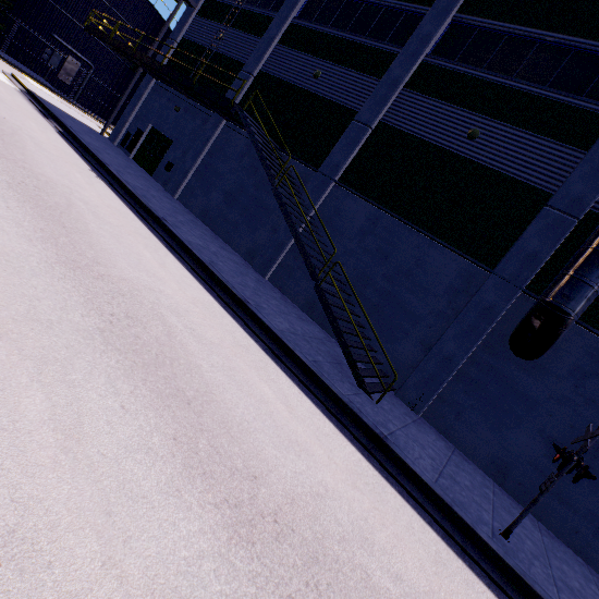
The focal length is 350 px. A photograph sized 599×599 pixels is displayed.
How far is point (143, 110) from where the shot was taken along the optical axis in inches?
880

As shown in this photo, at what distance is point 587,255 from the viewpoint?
27.5 feet

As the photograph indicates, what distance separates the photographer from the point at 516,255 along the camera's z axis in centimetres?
1028

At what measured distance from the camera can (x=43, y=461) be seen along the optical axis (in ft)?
9.53

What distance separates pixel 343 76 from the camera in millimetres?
15105

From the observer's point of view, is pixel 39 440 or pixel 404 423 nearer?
pixel 39 440

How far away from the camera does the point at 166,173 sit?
19910mm

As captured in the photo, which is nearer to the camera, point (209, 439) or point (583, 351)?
point (209, 439)

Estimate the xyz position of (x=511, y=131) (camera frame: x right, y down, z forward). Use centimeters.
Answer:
(704, -558, 1123)

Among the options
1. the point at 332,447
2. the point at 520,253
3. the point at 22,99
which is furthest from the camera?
the point at 22,99

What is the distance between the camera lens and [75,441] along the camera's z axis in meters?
3.23

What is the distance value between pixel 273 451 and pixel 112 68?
44493 mm

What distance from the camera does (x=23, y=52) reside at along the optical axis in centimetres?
3199

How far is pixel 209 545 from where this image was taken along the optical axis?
3.14 meters

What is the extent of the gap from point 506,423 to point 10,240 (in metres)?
12.1

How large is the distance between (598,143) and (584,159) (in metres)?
0.57

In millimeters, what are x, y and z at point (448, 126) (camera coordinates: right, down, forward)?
(5387, -6236, 12335)

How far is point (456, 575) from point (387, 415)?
12.8ft

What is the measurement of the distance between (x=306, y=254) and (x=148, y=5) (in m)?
39.6

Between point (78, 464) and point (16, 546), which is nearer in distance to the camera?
point (16, 546)

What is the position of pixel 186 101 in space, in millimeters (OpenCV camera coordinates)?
(-6435, -11336, 20245)

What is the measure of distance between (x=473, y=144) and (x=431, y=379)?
816cm

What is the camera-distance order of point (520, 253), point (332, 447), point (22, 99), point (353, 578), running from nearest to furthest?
point (353, 578), point (332, 447), point (520, 253), point (22, 99)
